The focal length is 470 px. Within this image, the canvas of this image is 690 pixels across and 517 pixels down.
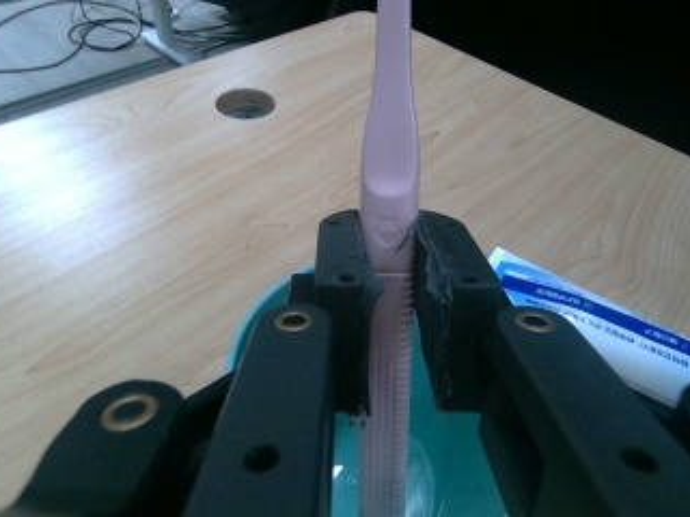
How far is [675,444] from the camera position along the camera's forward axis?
5.2cm

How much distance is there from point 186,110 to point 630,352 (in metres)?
0.345

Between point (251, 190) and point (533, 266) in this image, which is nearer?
point (533, 266)

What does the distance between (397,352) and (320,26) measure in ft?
1.577

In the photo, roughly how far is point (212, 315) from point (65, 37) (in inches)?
70.04

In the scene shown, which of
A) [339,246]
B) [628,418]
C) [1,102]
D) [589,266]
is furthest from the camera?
[1,102]

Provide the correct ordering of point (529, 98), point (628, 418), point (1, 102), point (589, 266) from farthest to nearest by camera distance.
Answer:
point (1, 102) > point (529, 98) > point (589, 266) > point (628, 418)

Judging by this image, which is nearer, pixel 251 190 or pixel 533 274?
pixel 533 274

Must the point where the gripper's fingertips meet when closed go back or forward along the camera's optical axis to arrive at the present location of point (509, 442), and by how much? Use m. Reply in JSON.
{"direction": "back", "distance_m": 0.038}

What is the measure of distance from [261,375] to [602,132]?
17.58 inches

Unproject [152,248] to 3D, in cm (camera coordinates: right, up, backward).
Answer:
(-11.3, 0.6, -27.5)

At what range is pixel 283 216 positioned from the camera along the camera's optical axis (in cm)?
30.3

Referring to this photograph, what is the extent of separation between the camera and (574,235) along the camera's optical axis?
31.8cm

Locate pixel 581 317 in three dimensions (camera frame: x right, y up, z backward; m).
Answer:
(0.123, -0.031, -0.239)

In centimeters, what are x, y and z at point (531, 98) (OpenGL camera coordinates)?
(18.0, 15.5, -44.3)

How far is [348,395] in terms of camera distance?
8.4cm

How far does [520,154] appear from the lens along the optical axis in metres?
0.378

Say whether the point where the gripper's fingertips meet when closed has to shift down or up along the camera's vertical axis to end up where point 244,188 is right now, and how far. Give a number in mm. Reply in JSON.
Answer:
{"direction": "up", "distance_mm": 54}

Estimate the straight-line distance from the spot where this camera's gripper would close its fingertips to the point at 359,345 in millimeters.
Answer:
33

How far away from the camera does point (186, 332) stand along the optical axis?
24.1cm

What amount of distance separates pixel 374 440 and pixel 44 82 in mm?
1683

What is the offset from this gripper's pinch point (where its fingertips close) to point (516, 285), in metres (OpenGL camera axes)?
(0.084, -0.009, -0.149)

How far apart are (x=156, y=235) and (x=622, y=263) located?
0.299 m

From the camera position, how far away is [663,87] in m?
0.534

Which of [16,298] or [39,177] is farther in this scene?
[39,177]

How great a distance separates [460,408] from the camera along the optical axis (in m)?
0.084

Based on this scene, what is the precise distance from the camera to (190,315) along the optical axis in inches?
9.74
